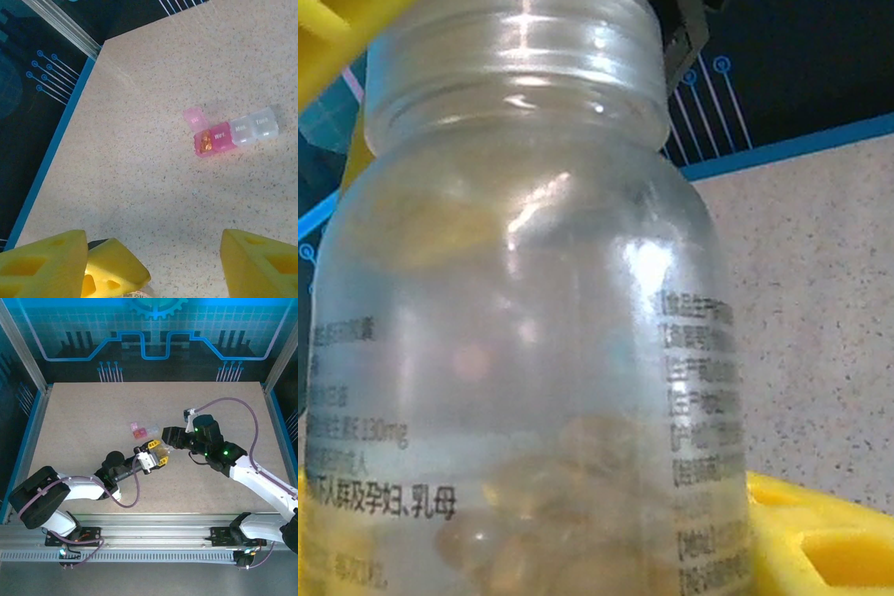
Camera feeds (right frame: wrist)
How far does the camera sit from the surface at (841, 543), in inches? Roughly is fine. roughly 3 in
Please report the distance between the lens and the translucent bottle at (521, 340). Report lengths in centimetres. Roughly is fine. roughly 5 cm
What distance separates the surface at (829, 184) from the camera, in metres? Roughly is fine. roughly 0.53 m
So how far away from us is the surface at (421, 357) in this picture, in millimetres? roughly 52 mm
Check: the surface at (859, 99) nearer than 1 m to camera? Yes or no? yes
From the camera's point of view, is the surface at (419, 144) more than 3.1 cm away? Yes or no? yes
